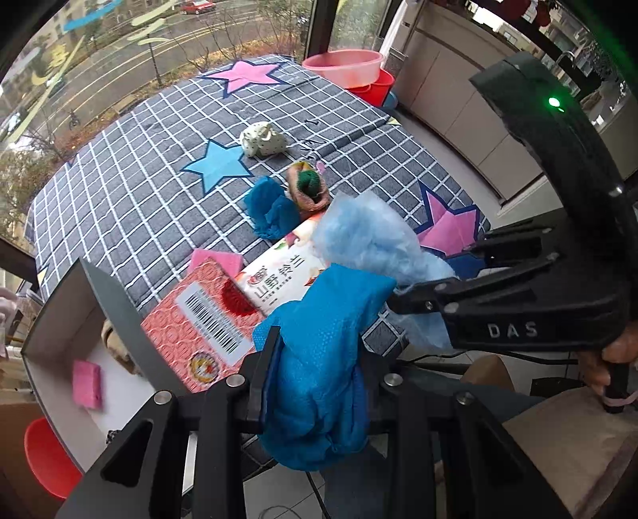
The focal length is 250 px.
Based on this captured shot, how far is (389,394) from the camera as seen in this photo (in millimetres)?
71

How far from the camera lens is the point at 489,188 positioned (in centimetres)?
117.2

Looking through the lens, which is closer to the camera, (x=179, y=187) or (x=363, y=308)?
(x=363, y=308)

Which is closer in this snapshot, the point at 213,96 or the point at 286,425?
the point at 286,425

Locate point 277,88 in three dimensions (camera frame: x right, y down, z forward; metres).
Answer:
(-0.107, -0.551, 0.576)

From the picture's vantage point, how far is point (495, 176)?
3.583 feet

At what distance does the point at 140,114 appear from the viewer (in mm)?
492

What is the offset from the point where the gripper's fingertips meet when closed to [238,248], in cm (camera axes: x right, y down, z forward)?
(-11.4, -7.1, 23.3)

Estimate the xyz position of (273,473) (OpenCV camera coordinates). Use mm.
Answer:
(-137, 701, 636)

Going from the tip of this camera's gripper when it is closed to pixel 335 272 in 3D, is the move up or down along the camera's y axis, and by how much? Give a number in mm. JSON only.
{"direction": "up", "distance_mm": 35}

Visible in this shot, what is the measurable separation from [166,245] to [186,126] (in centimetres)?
36.4

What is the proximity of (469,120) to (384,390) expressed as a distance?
1.566m

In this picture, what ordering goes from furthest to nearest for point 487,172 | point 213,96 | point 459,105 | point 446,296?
1. point 487,172
2. point 459,105
3. point 213,96
4. point 446,296

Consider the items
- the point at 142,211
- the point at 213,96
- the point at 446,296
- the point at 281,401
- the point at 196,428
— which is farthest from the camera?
the point at 213,96

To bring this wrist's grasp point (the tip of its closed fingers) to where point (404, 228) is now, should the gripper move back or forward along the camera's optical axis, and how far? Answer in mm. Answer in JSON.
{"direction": "forward", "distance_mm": 23}

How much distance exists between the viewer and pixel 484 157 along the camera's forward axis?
1.076 metres

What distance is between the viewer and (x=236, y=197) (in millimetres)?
410

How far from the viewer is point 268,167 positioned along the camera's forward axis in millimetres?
450

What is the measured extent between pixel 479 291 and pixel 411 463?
9.0 centimetres

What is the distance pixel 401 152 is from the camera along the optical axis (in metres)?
0.514

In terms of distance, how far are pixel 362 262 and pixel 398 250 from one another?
2.5 centimetres

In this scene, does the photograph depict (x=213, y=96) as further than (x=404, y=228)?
Yes

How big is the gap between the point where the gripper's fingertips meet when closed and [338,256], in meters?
0.053

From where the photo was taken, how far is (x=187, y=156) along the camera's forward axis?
0.445 metres

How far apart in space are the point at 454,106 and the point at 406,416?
158.6cm

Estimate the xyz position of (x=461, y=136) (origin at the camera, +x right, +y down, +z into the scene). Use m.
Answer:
(0.888, -0.812, 1.104)

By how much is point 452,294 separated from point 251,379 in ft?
0.332
